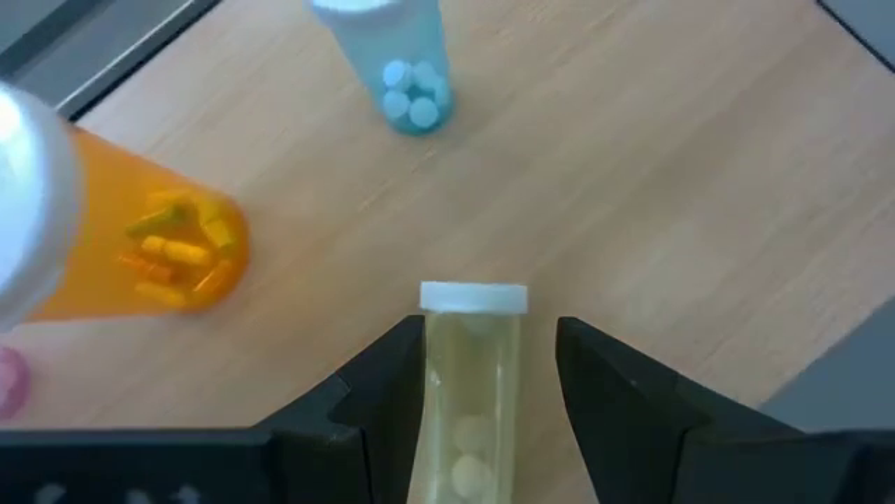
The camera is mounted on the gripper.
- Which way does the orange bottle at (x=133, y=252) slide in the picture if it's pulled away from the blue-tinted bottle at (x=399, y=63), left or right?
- left
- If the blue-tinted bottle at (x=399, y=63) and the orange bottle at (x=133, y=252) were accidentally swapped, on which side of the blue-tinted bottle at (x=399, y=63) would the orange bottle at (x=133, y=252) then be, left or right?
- right
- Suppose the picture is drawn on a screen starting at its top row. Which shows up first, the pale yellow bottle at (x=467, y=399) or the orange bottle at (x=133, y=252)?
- the orange bottle
